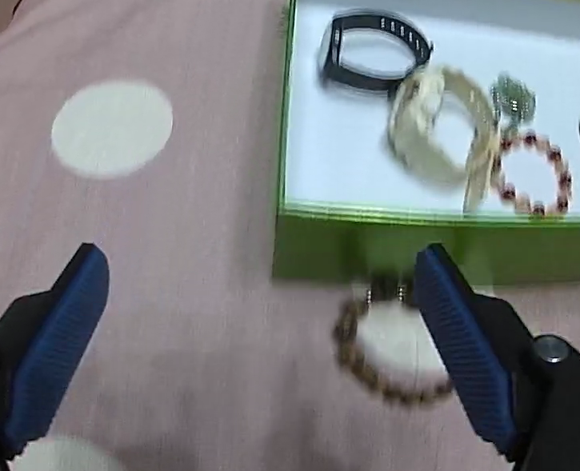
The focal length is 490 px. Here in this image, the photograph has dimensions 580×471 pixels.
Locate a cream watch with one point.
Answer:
(436, 125)

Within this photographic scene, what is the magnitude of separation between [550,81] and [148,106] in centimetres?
27.2

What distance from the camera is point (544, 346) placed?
0.079 metres

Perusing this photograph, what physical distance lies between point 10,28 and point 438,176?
1.014ft

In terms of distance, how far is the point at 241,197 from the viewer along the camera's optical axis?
250mm

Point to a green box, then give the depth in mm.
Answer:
[516, 249], 188 mm

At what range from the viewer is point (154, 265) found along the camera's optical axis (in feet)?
0.755

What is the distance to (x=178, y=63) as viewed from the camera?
0.286m

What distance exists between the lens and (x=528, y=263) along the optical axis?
205 mm

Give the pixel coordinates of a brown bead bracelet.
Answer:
[380,353]

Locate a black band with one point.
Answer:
[372,53]

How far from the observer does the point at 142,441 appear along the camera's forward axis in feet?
0.639

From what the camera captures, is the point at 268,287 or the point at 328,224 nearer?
the point at 328,224

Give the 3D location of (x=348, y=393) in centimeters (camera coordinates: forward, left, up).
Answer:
(21.1, -2.6, -7.2)

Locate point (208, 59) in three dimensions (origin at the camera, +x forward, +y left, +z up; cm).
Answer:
(29.0, 5.1, 10.9)

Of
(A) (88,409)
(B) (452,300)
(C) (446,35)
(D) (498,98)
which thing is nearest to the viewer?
(B) (452,300)

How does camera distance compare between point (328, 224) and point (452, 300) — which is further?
point (328, 224)

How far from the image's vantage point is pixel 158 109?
10.64 inches

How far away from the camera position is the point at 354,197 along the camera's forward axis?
0.252 m

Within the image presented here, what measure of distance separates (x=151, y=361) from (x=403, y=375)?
0.367ft
